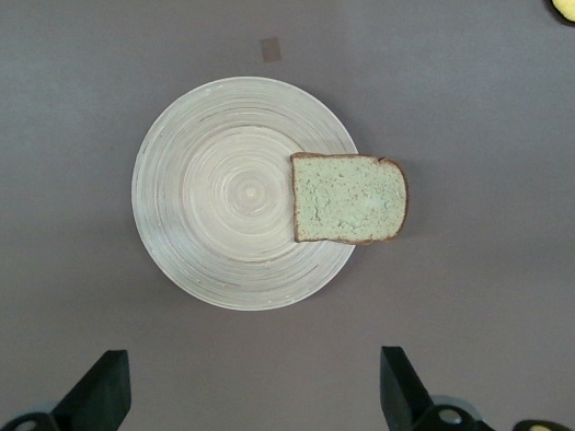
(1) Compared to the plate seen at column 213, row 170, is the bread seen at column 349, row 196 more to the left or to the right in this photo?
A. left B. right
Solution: B
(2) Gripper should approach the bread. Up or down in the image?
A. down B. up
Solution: B
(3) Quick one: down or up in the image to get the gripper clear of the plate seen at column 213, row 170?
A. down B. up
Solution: A
